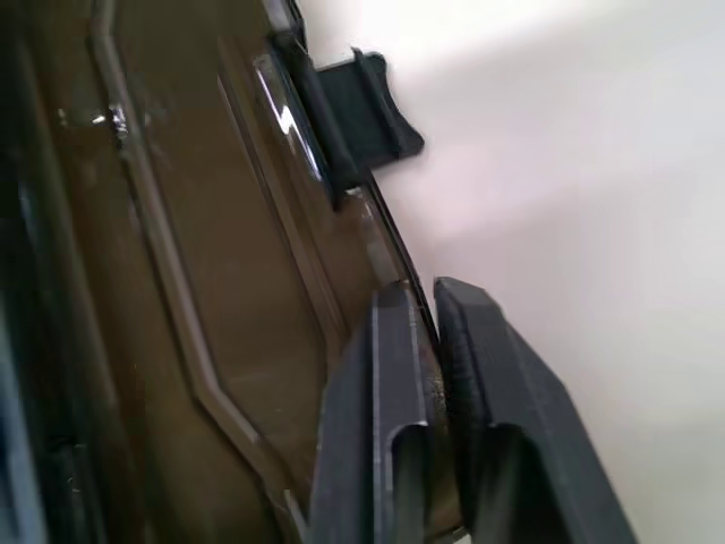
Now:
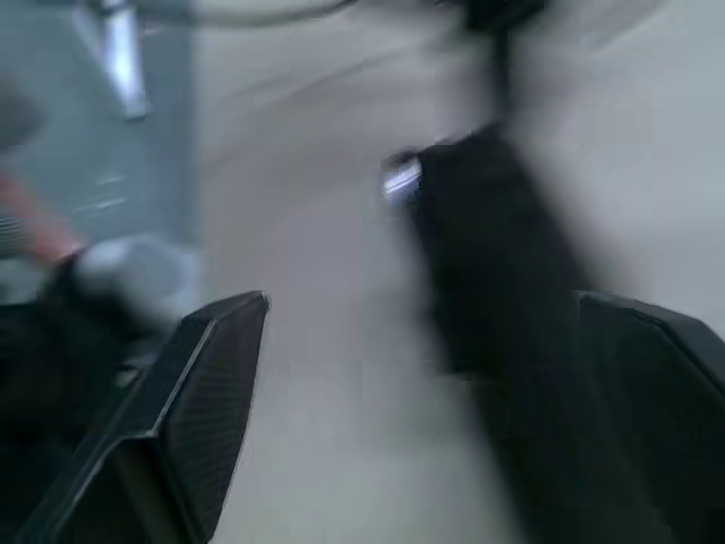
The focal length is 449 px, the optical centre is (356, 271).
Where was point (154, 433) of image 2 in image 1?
on the gripper
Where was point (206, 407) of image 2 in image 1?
on the gripper
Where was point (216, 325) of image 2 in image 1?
on the gripper
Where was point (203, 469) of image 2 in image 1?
on the gripper
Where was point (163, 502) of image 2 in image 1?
on the gripper
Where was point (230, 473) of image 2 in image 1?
on the gripper
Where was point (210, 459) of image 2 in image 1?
on the gripper
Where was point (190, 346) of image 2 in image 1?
on the gripper
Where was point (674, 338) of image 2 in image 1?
on the gripper
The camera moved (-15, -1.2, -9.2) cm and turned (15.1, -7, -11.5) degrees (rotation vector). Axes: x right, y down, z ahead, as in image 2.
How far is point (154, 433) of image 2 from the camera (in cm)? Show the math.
In image 1: it moves with the camera, so can't triangulate
Depth by eye ≈ 5.5 cm
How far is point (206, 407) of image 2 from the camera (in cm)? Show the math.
In image 1: it moves with the camera, so can't triangulate
Depth by eye ≈ 6.6 cm
